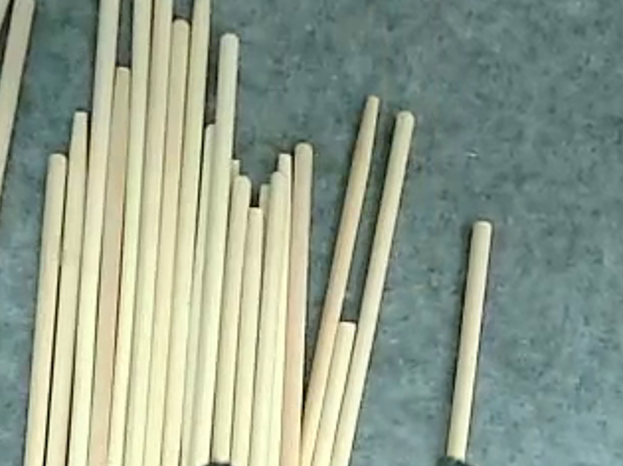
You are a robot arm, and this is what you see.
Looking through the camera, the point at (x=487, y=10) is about 297mm away.
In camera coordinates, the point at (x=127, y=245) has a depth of 272mm.
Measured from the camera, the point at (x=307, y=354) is 275mm away.
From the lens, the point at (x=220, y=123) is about 278mm away.
